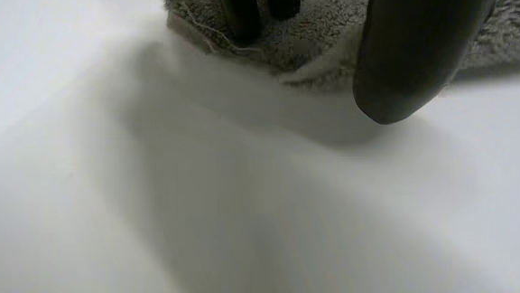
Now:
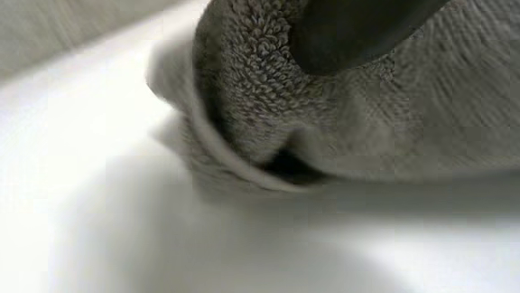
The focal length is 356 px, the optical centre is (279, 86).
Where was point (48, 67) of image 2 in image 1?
out of view
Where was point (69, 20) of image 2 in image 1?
out of view
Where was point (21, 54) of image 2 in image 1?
out of view
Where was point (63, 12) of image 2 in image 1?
out of view
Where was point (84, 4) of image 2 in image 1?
out of view
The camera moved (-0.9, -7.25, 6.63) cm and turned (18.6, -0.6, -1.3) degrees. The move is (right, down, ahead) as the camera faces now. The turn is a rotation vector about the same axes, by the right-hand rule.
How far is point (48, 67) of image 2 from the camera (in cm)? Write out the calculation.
In image 1: out of view, so can't triangulate
Estimated depth ≈ 55.5 cm
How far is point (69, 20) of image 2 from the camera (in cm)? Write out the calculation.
In image 1: out of view, so can't triangulate
Estimated depth ≈ 59.1 cm
